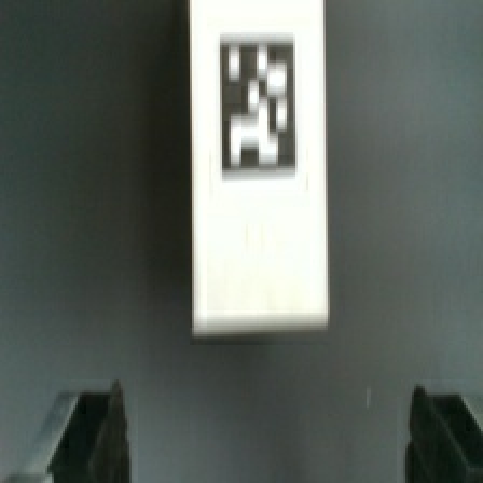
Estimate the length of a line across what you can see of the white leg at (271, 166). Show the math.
True size ≈ 3.5 cm
Edge pixels: (193, 168), (327, 166)
Apparent size = sqrt((327 - 193)^2 + (168 - 166)^2) = 134 px
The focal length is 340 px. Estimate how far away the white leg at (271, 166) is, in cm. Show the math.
Depth = focal length * true size / apparent size = 340 * 3.5 / 134 = 8.9 cm
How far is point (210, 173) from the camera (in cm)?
8.7
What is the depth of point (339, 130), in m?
0.13
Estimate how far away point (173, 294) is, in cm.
12.0
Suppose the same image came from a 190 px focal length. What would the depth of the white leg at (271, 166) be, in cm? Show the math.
Depth = focal length * true size / apparent size = 190 * 3.5 / 134 = 5.0 cm
